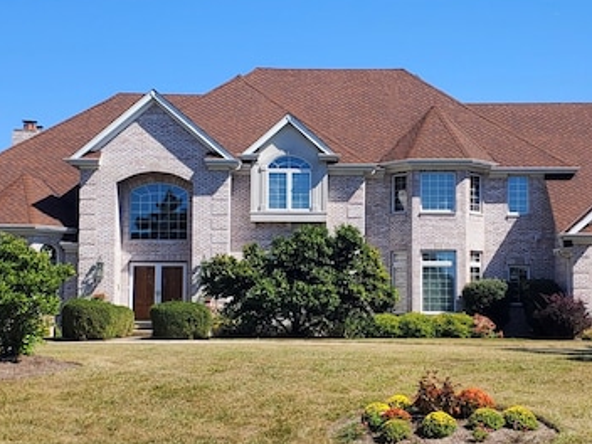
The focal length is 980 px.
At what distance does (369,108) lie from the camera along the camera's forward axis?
38076mm

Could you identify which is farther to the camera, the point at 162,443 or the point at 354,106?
the point at 354,106

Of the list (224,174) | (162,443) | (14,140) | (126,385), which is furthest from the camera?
(14,140)

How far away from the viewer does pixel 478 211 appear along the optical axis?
35.0m

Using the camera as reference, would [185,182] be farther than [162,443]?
Yes

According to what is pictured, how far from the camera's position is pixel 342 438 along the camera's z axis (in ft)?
51.0

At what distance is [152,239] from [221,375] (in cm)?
1565

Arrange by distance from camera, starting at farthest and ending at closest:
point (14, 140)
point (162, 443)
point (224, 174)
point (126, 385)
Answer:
1. point (14, 140)
2. point (224, 174)
3. point (126, 385)
4. point (162, 443)

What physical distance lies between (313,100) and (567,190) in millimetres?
10482

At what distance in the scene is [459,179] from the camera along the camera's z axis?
34268 mm

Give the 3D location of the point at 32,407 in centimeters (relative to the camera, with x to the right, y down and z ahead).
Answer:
(-463, 327, 1751)

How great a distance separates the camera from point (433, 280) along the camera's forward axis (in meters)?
34.2

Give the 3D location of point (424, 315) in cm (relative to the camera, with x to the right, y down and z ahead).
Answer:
(423, 307, 3218)

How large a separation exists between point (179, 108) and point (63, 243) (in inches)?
250

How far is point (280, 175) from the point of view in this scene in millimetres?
34834

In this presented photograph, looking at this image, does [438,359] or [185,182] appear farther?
[185,182]

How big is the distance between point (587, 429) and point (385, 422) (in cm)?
330

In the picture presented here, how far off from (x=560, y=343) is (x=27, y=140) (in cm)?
2263

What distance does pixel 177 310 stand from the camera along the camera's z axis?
94.2ft

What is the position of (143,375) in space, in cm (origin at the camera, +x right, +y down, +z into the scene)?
(-300, 304, 1958)

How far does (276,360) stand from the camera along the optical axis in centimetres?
2097

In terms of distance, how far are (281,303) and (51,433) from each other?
13959 millimetres

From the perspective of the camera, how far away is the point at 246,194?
34973 millimetres
